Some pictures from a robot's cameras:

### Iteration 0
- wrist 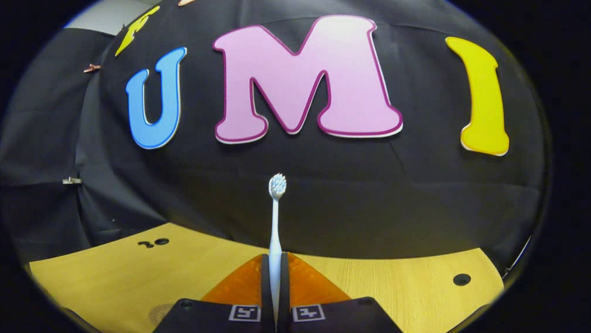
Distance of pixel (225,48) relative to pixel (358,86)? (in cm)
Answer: roughly 28.3 centimetres

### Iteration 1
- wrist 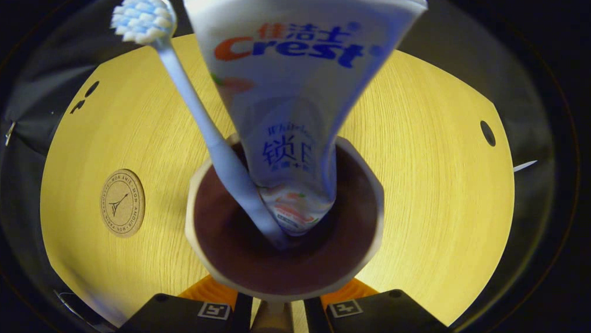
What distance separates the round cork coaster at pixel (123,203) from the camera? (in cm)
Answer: roughly 14.5 centimetres
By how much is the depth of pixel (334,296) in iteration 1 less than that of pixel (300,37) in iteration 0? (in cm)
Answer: 19.9 centimetres
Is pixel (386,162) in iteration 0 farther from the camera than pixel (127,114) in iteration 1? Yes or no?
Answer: yes
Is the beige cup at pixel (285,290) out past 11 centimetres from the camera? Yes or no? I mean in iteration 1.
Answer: no
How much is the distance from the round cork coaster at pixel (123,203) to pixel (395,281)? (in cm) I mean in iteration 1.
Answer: roughly 32.5 centimetres
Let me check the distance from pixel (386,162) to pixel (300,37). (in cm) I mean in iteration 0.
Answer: roughly 30.2 centimetres
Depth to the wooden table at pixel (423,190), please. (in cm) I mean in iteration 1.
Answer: roughly 16.8 centimetres
